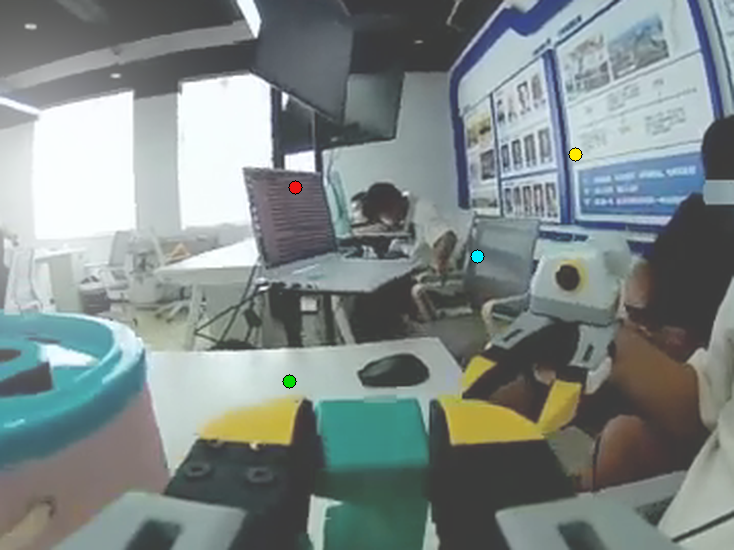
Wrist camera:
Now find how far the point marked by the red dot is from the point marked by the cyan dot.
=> 1.36 m
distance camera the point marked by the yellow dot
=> 2.13 m
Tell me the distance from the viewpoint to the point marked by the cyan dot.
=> 2.17 m
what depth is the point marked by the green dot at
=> 0.63 m
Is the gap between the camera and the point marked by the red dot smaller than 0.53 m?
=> No
